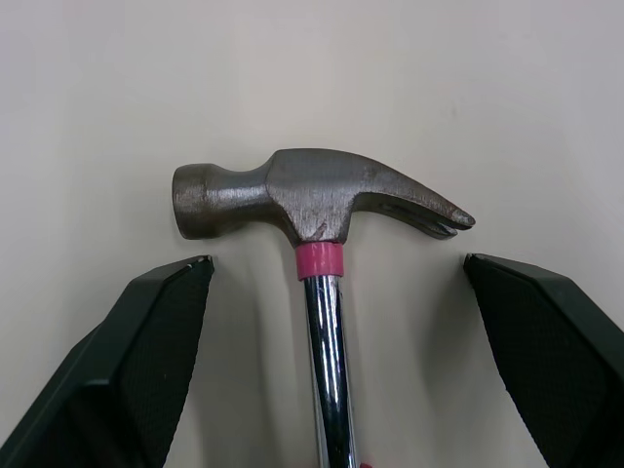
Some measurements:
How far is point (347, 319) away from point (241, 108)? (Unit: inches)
They're about 3 in apart.
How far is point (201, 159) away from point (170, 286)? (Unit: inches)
They're about 2 in apart.
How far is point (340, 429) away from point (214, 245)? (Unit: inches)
They're about 2 in apart.
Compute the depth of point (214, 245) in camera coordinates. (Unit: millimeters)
107 mm.
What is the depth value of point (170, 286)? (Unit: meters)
I'd say 0.07 m.
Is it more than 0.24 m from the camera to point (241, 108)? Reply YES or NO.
NO
